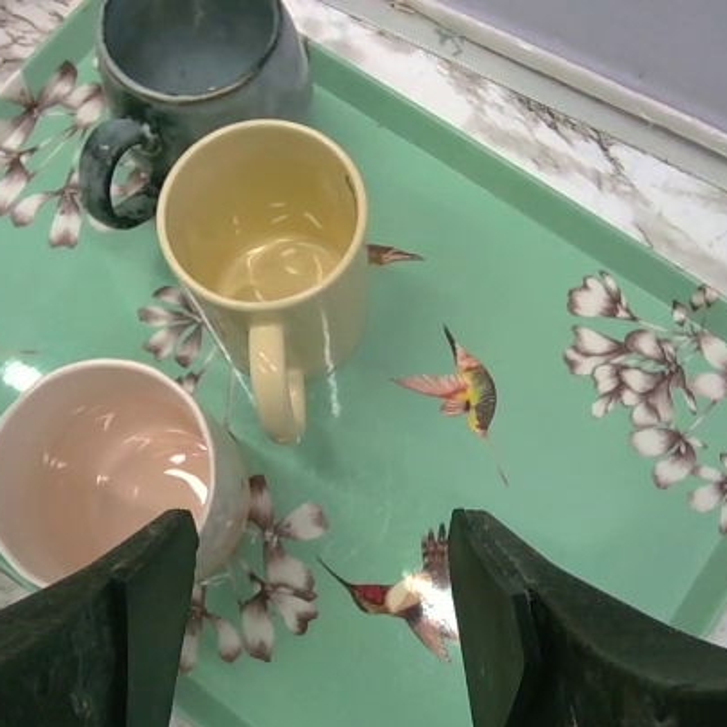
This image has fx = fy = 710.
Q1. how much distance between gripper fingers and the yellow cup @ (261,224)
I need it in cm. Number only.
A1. 23

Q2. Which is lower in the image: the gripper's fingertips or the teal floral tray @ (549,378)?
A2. the gripper's fingertips

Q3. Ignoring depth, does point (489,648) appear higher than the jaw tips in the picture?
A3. no

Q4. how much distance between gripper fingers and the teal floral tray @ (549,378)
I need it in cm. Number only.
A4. 23

